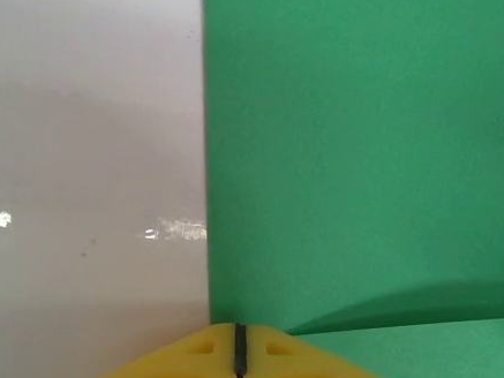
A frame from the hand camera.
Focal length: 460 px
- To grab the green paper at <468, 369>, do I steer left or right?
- right
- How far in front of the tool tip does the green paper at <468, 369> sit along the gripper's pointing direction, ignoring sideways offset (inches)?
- 0.5 inches
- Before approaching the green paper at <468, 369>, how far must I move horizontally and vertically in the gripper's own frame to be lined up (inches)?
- 2.3 inches to the right and 0.8 inches down
